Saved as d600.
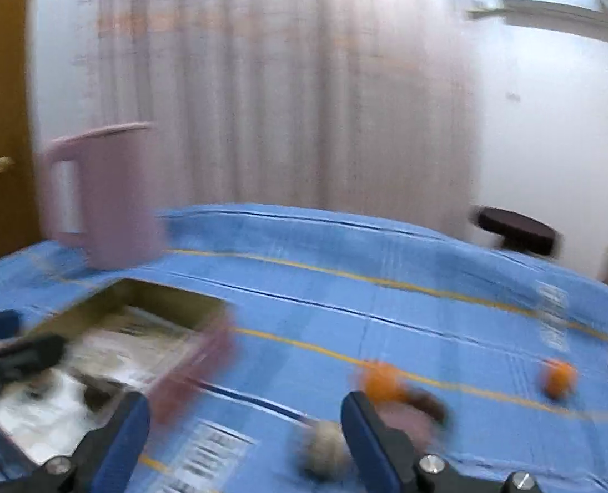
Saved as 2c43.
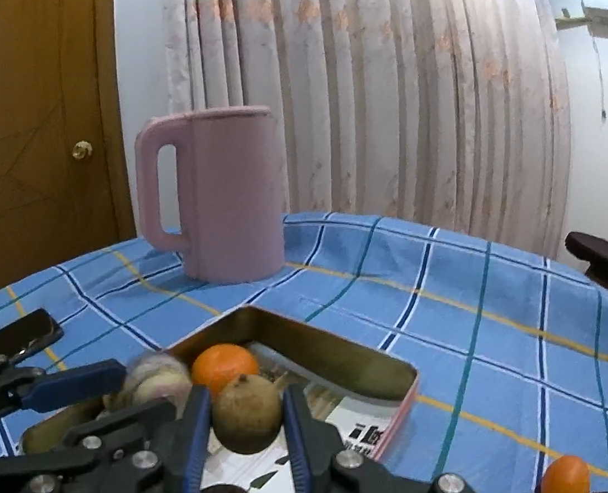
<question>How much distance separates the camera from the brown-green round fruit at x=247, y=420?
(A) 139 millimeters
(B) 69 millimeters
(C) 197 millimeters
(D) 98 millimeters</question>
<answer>D</answer>
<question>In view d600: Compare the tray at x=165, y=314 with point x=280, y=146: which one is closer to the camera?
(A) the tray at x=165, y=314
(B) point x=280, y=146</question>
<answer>A</answer>
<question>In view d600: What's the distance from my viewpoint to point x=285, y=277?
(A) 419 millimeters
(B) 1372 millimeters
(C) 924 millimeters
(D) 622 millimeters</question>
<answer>A</answer>
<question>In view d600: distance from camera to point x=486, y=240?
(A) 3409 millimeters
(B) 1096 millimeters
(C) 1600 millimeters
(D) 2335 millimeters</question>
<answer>D</answer>
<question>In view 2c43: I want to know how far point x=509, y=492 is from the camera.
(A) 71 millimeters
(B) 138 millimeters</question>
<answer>B</answer>
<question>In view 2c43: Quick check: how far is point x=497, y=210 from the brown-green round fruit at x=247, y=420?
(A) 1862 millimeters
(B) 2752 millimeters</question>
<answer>A</answer>
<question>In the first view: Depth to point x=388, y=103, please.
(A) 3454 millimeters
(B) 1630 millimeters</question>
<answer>B</answer>
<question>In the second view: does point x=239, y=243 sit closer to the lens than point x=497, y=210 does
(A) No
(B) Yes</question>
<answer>B</answer>
